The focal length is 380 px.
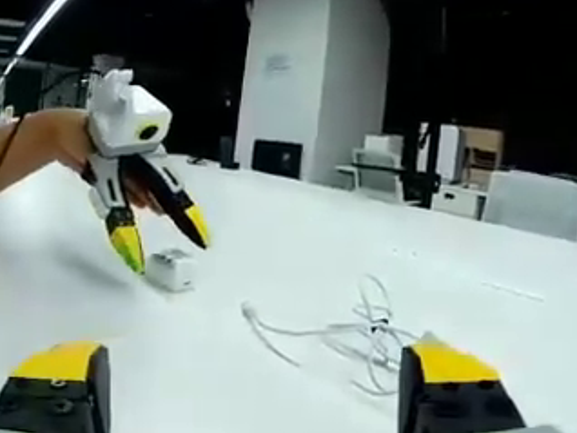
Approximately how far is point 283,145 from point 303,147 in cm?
17.3

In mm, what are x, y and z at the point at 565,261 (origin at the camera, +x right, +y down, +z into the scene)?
(581, 117, 651)

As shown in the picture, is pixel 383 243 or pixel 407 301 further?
pixel 383 243

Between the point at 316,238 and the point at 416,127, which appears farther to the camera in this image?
the point at 416,127

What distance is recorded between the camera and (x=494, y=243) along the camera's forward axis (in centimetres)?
77.4

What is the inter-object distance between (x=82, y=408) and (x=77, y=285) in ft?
1.00

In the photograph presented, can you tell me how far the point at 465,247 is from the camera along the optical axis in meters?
0.72

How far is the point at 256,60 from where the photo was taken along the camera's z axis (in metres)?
3.40

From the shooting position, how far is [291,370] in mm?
268

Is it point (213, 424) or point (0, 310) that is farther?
point (0, 310)

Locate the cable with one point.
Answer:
(354, 337)

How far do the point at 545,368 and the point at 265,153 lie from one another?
3.02 meters

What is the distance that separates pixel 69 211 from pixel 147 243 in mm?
198

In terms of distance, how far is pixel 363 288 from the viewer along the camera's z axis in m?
0.45

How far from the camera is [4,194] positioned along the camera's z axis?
0.58m

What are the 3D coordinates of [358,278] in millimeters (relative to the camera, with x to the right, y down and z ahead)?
(91, 81, 490)

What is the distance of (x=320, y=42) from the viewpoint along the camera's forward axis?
2.96 meters

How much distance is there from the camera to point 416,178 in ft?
4.21
